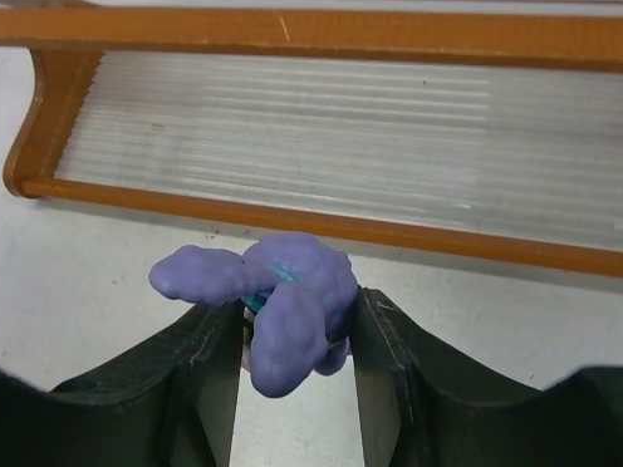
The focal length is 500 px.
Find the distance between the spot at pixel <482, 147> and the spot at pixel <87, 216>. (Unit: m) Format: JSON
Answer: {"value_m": 0.306}
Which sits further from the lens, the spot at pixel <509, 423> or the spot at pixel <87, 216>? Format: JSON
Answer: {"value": "spot at pixel <87, 216>"}
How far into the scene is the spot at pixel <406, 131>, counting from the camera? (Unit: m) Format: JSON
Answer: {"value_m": 0.361}
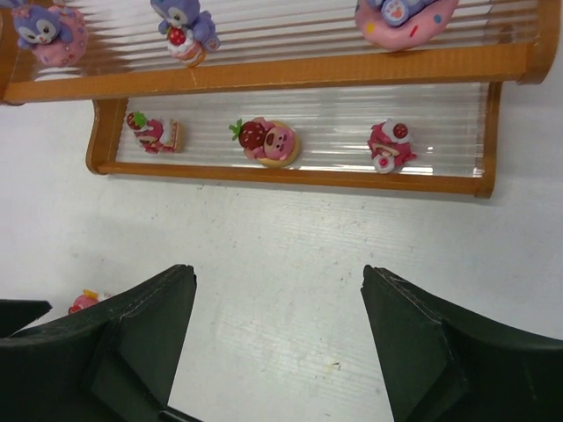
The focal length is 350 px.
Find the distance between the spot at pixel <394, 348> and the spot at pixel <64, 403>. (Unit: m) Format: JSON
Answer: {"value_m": 0.085}
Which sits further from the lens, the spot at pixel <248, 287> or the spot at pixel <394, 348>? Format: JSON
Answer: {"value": "spot at pixel <248, 287>"}
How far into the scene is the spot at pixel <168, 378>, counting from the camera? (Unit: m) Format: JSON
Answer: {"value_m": 0.112}
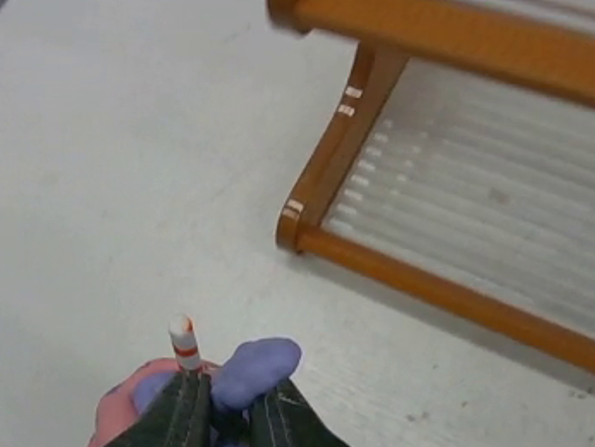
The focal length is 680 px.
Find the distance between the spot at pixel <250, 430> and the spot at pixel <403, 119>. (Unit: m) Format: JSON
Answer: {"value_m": 0.315}
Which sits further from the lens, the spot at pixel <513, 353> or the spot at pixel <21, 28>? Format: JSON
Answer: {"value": "spot at pixel <21, 28>"}
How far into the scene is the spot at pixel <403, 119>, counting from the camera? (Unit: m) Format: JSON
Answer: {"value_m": 0.414}
